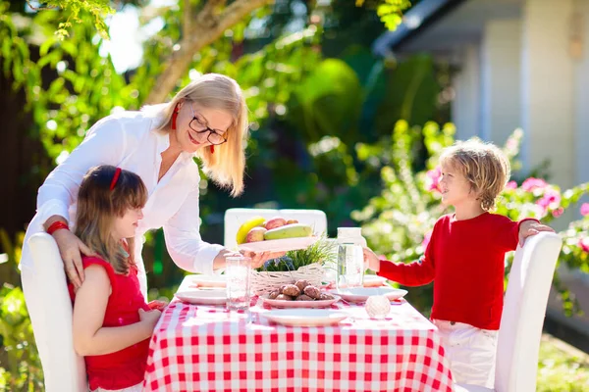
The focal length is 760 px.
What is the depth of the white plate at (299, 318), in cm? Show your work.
Edges: (261, 316), (347, 316)
True span ≈ 29.4 cm
Span in pixels = 347 - 261 = 86 px
Distance from the camera = focal length · true span / span in pixels = 760 · 29.4 / 86 = 259.8 cm
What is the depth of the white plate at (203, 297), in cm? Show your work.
Edges: (175, 296), (226, 296)
True span ≈ 21.0 cm
Span in pixels = 226 - 175 = 51 px
Distance from the camera = focal length · true span / span in pixels = 760 · 21.0 / 51 = 312.9 cm
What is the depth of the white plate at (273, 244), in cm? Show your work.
Edges: (238, 247), (316, 240)
True span ≈ 33.3 cm
Span in pixels = √((316 - 238)² + (247 - 240)²) = 78 px
Distance from the camera = focal length · true span / span in pixels = 760 · 33.3 / 78 = 324.5 cm
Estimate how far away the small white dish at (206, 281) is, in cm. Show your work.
Edges: (191, 281), (225, 281)
True span ≈ 17.2 cm
Span in pixels = 225 - 191 = 34 px
Distance from the camera = focal length · true span / span in pixels = 760 · 17.2 / 34 = 384.5 cm
